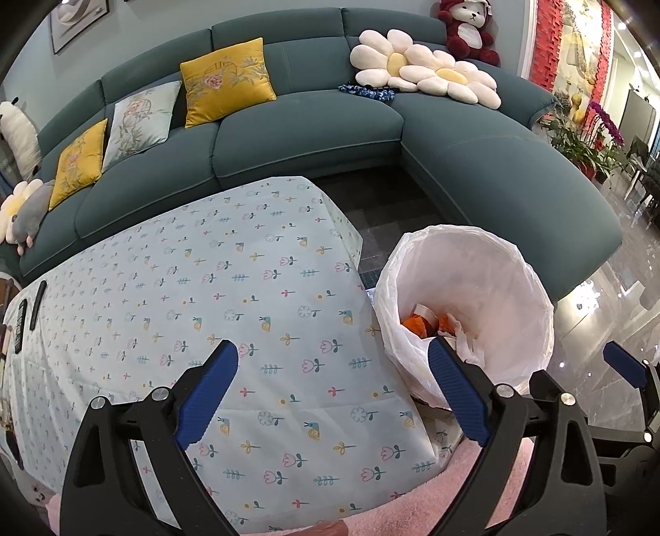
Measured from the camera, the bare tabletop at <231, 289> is 327 millimeters away.
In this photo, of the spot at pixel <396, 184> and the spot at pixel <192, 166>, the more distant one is the spot at pixel <396, 184>.
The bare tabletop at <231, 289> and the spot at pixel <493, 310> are 414 millimeters apart.
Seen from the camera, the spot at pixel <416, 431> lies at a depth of 208 millimeters.
